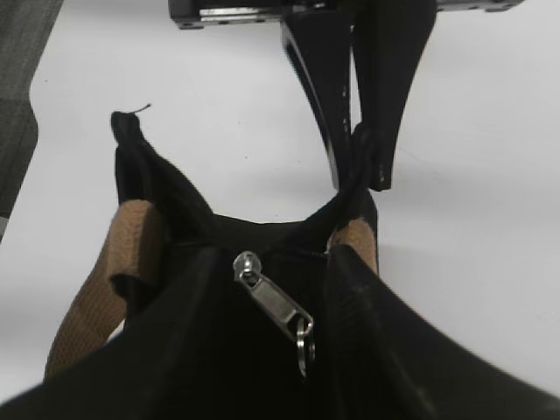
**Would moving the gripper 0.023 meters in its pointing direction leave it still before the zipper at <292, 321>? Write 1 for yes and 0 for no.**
0

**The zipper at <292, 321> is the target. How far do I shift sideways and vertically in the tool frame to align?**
right by 0.005 meters, down by 0.021 meters

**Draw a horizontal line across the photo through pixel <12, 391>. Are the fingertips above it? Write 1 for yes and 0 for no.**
1

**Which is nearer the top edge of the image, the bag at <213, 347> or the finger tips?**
the finger tips

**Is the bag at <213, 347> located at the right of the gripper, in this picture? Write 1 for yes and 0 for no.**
0

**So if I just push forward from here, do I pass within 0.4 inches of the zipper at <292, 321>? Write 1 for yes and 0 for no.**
0

